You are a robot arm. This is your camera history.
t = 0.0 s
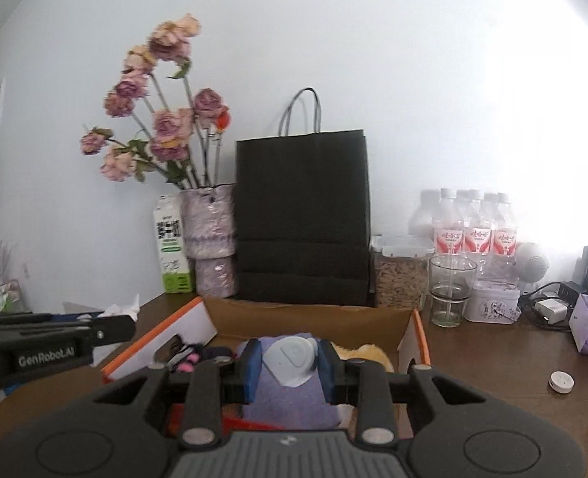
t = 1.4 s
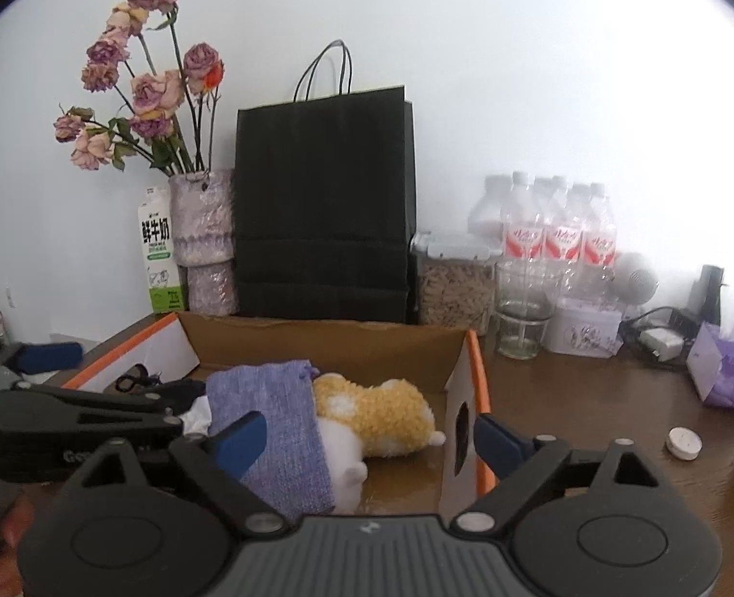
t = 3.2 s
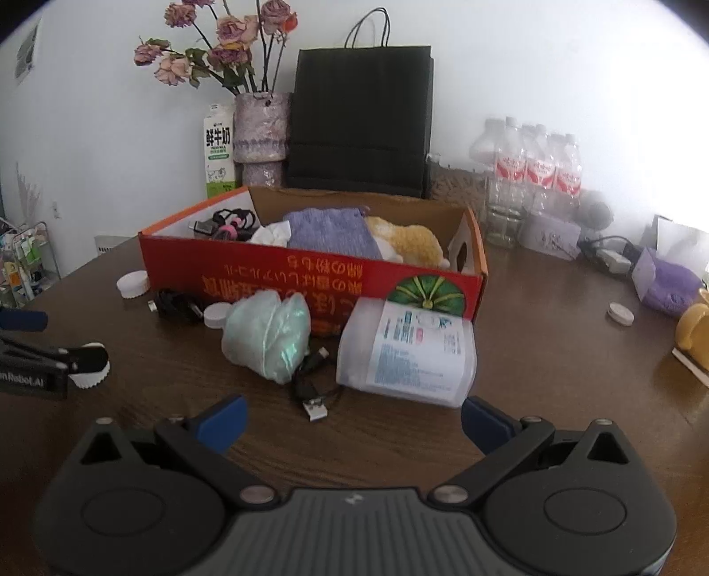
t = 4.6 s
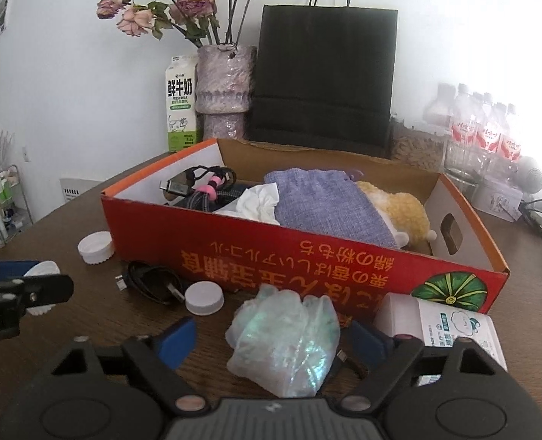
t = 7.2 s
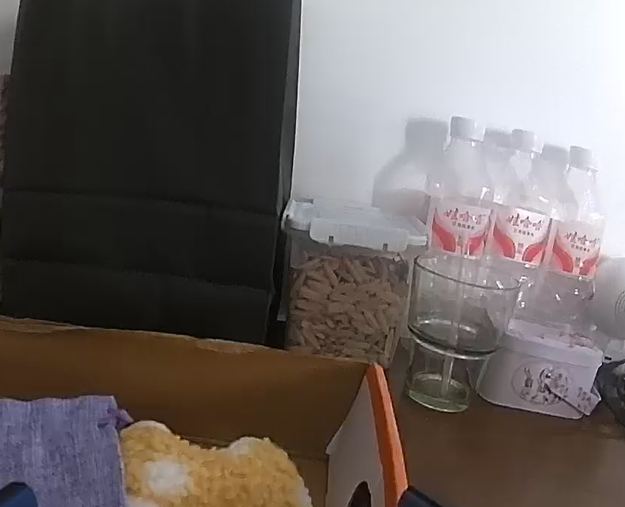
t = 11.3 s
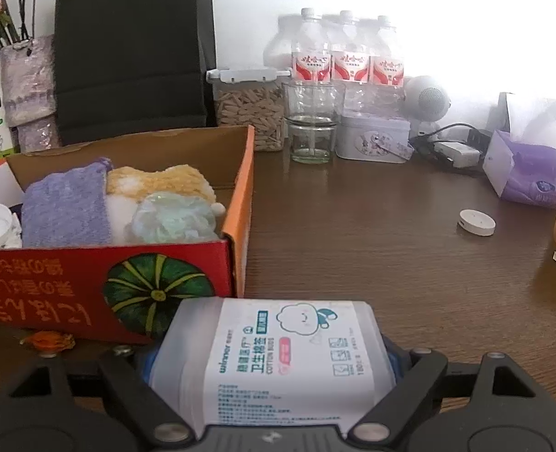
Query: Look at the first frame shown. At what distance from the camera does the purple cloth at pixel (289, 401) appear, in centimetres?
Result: Somewhere near 26.0cm.
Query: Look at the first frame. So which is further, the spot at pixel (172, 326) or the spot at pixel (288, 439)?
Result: It would be the spot at pixel (172, 326).
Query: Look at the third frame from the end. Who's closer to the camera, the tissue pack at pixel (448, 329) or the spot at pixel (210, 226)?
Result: Should be the tissue pack at pixel (448, 329).
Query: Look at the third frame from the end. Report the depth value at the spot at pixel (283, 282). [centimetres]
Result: Roughly 19.4cm.
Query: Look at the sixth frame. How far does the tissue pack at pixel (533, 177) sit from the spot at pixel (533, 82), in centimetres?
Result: About 36.0cm, straight-line.
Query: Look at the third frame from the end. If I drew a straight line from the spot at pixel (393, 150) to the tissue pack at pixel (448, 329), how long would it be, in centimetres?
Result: Estimated: 40.6cm.
